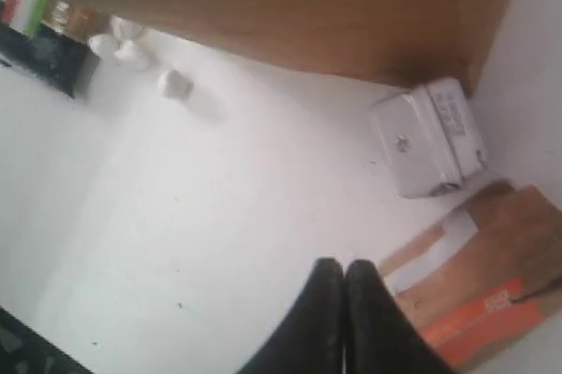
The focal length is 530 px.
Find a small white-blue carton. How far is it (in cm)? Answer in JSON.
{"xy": [429, 139], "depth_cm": 23.7}
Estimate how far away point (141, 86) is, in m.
0.388
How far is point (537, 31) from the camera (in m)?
0.326
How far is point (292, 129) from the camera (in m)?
0.361
